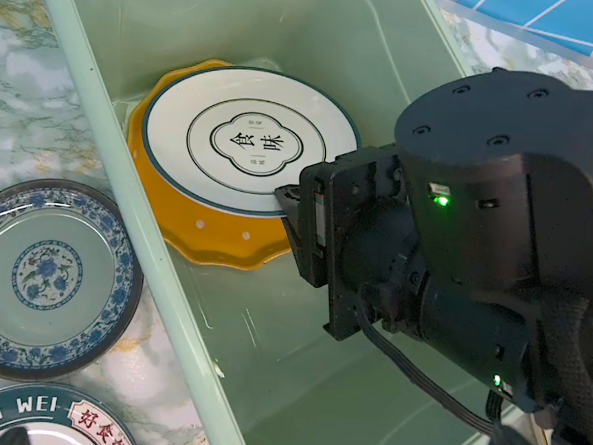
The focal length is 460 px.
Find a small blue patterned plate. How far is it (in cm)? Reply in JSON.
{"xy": [38, 273], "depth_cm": 39.0}
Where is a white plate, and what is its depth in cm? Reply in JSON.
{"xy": [239, 126], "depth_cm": 35.6}
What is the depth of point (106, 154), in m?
0.24
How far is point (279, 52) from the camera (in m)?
0.49
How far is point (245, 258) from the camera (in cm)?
42.1
